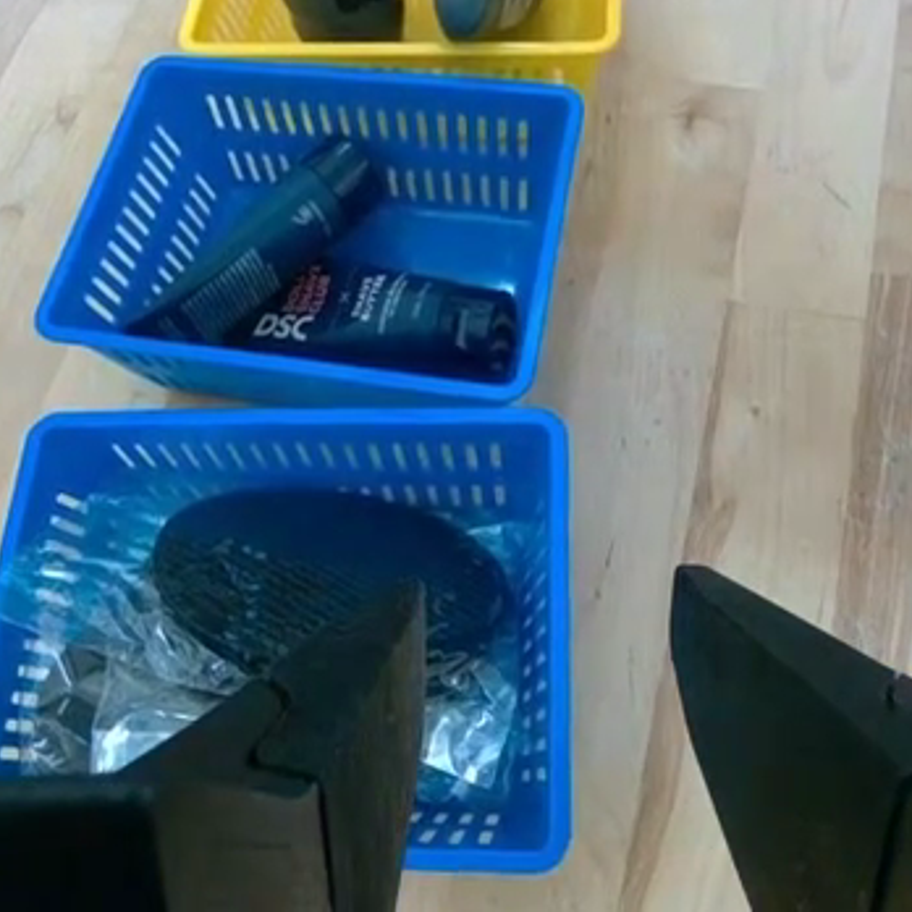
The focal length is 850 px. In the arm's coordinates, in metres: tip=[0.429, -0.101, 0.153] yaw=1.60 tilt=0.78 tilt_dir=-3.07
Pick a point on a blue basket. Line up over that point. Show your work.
Blue basket: pixel (17, 661)
Spot straight below the gripper: (527, 714)
Gap right in the picture ≈ -0.133 m
Gap up in the picture ≈ 0.014 m
Picture right, in the arm's axes = (cos(yaw), sin(yaw)) = (cos(1.60), sin(1.60)) = (-0.029, 1.000)
Picture up, in the arm's axes = (-sin(yaw), cos(yaw)) = (-1.000, -0.029)
Move = gap right * picture right + gap up * picture up = -0.133 * (-0.029, 1.000) + 0.014 * (-1.000, -0.029) = (-0.010, -0.133) m
Goal = tip + move = (0.429, -0.101) + (-0.010, -0.133) = (0.419, -0.234) m
Length of the move = sqrt((-0.010)^2 + (-0.133)^2) = 0.133 m
Lined up before the move (within 0.02 m)? 0.133 >= 0.02, so no
